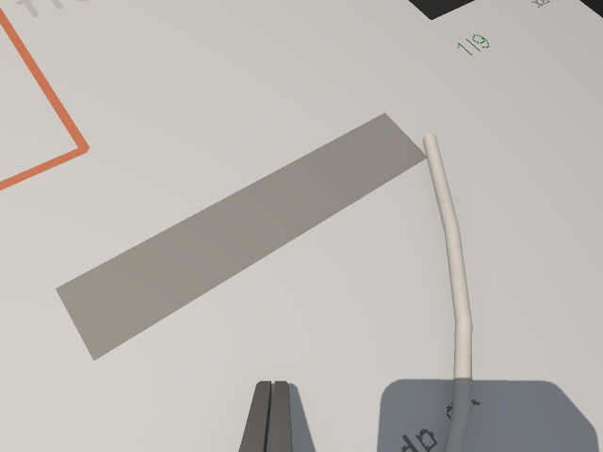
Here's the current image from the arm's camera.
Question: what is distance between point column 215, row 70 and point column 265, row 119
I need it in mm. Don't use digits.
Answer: Thirty-two millimetres.

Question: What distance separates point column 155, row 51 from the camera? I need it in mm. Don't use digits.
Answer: One hundred ninety-one millimetres.

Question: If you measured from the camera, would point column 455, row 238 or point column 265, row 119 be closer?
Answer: Point column 455, row 238.

